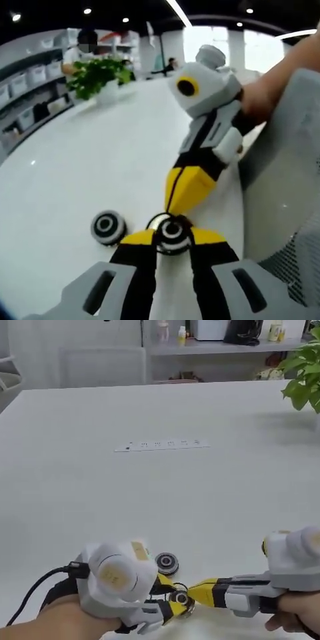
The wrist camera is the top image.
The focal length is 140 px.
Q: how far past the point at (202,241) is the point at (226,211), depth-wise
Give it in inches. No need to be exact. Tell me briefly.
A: Roughly 3 inches.
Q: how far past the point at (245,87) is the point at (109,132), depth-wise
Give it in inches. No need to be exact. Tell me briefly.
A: Roughly 9 inches.
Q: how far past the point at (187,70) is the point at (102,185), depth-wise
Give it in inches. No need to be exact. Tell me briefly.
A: Roughly 3 inches.
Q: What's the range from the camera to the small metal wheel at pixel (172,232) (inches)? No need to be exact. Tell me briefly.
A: Approximately 5 inches.
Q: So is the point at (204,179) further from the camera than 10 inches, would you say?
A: No
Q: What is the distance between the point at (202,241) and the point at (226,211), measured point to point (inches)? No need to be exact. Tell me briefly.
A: 3 inches or so.
